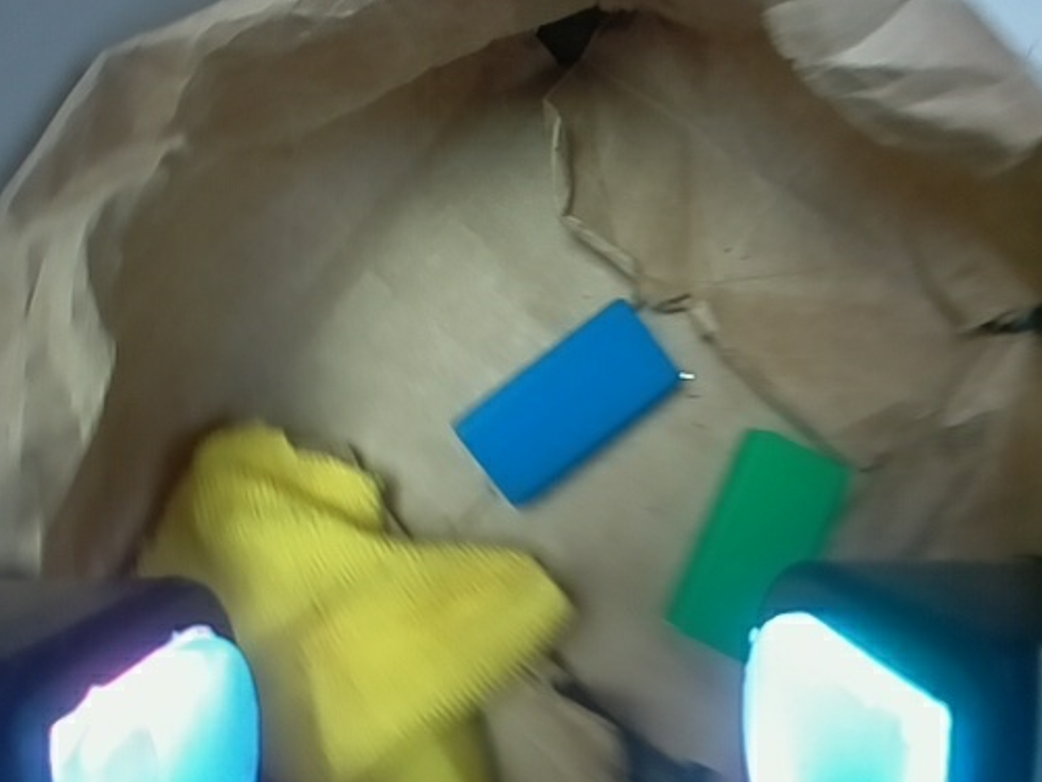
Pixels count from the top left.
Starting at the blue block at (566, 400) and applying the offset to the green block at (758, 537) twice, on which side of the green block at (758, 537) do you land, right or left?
right

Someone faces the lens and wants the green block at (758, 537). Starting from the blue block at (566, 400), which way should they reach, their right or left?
left

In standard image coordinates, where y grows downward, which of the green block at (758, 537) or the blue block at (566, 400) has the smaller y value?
the blue block

